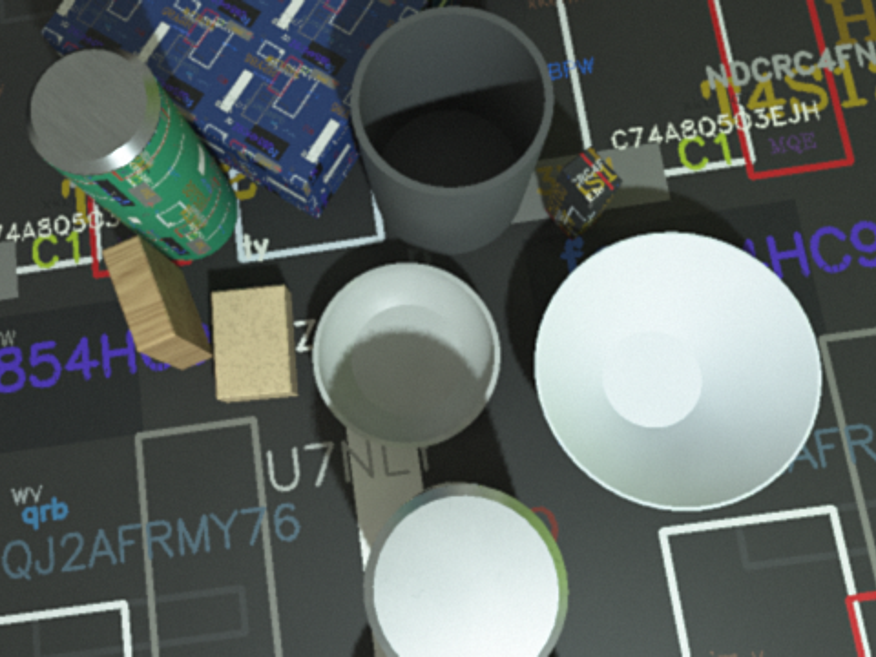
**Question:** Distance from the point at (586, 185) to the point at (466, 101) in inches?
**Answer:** 3.6 inches

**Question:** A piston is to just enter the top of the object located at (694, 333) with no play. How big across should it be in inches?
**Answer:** 4.8 inches

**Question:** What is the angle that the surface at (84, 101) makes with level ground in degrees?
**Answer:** 0 deg

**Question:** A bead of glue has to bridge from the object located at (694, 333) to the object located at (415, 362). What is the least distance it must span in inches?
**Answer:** 1.0 inches

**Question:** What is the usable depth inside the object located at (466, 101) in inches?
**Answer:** 3.5 inches

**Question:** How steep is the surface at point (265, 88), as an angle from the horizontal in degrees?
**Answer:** 0 deg

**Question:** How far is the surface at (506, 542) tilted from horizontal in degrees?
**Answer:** 0 deg

